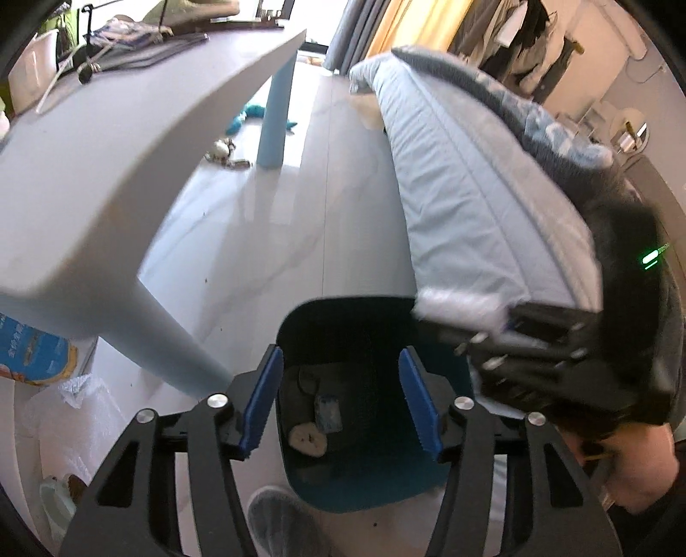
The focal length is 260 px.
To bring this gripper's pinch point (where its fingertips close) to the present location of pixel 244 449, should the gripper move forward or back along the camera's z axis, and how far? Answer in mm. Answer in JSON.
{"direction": "back", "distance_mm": 70}

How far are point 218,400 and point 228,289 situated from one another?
1.648 ft

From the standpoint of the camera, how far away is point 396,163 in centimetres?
57.6

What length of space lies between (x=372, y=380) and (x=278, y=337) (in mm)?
316

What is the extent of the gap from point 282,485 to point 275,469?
3.3cm

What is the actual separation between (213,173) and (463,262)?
71.1 cm

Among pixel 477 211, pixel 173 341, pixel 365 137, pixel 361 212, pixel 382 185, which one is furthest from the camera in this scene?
pixel 365 137

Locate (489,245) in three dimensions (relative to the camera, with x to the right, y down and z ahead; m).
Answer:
(0.185, -0.049, 0.289)

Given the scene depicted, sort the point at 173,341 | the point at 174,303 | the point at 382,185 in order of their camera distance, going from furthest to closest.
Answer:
1. the point at 382,185
2. the point at 174,303
3. the point at 173,341

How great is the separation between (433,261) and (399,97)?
551mm

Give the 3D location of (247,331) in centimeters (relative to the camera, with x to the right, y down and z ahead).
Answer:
(-18.8, 9.5, 50.1)

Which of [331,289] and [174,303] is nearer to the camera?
[174,303]

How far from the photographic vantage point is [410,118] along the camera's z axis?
21.10 inches

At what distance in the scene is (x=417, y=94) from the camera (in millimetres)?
527

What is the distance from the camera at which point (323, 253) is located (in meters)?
0.640

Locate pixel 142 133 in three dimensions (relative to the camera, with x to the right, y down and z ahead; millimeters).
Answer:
(-100, -76, 87)

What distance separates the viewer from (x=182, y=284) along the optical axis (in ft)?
1.652

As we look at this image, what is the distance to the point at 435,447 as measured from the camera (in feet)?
0.209

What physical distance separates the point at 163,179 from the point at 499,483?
35.8 centimetres

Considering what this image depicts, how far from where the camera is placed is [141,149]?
0.270 feet

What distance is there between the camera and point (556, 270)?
20.8 cm

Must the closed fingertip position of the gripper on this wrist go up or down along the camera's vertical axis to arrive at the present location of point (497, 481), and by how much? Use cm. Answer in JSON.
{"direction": "down", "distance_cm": 16.3}

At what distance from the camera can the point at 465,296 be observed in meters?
0.158

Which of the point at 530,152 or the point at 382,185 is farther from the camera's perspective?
the point at 382,185

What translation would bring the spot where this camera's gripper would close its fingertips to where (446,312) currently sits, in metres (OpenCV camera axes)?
(0.067, -0.017, 0.025)

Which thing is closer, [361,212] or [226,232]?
[226,232]

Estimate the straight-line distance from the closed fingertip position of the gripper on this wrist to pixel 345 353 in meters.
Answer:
0.338
